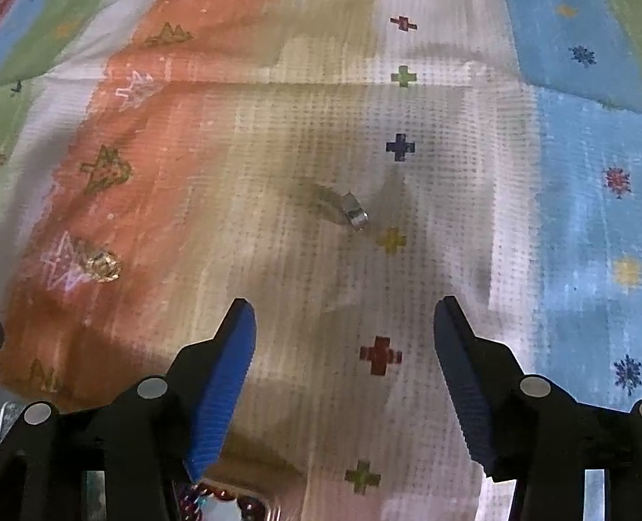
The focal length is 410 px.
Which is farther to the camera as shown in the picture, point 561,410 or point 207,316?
point 207,316

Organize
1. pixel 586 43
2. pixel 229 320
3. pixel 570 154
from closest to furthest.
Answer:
pixel 229 320 < pixel 570 154 < pixel 586 43

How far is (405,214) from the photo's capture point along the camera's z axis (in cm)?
20.7

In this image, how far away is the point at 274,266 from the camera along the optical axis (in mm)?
209

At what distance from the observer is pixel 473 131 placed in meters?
0.215

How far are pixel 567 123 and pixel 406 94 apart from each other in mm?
103

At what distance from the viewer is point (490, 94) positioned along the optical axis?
0.220 m

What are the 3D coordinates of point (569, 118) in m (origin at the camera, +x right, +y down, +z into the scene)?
(0.153, -0.085, 0.210)

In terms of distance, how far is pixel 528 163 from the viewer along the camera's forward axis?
0.206m

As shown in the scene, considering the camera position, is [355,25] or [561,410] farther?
[355,25]

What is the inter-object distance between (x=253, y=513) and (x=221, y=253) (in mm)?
133

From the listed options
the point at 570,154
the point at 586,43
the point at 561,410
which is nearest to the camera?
the point at 561,410

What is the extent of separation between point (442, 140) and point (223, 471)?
0.207 metres

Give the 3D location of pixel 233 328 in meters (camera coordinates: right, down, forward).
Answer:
(-0.023, 0.018, 0.105)

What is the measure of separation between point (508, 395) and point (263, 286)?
0.482 feet

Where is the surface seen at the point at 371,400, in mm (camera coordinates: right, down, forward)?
(22, 63, 177)

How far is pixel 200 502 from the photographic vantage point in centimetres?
16.9

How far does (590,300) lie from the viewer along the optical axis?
18.2cm

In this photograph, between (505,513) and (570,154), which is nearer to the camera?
(505,513)

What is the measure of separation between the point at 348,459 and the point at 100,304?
15.6 cm

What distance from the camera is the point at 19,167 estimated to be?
0.810 ft

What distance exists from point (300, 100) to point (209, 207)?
0.085 metres

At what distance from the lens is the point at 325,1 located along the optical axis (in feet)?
0.883
